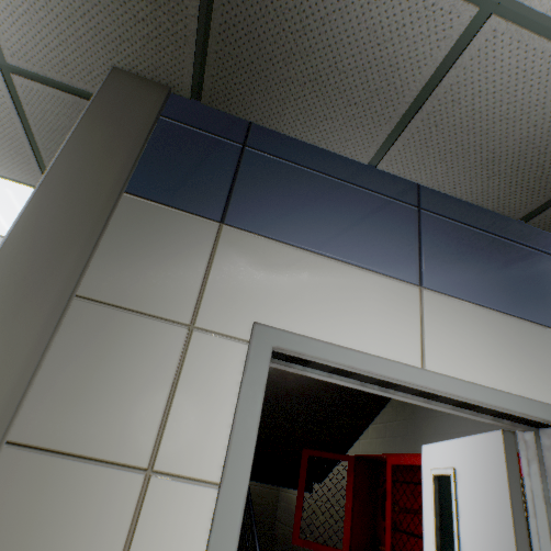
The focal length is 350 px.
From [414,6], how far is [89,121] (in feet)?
4.52

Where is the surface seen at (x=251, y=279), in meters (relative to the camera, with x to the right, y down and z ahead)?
(-0.10, 0.02, 1.48)

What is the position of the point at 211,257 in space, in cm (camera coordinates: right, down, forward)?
(-27, -7, 146)

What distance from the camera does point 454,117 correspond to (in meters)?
1.74

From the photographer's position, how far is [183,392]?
1185 mm

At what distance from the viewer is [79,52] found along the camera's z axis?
1723mm

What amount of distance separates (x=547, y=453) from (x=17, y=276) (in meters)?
2.32

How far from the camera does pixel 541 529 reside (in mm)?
1490

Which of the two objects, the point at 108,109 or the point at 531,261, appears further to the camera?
the point at 531,261

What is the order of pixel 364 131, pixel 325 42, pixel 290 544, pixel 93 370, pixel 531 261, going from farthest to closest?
pixel 290 544
pixel 531 261
pixel 364 131
pixel 325 42
pixel 93 370

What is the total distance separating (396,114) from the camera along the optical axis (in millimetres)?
1765

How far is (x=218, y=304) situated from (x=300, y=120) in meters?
1.08

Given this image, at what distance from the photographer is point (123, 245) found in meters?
1.37

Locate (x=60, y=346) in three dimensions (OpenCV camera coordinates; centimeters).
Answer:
(-73, 24, 113)

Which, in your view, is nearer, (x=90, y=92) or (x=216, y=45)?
(x=216, y=45)

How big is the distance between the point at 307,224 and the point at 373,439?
3.59 metres

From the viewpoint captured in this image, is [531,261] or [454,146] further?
[531,261]

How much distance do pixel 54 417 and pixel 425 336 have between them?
1493 mm

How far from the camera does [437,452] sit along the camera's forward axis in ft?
7.76

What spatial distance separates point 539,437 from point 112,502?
1.86 meters

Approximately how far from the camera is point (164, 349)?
4.04 ft

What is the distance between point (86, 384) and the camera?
3.62 ft

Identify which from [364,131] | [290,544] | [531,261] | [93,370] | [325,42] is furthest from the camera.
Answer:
[290,544]
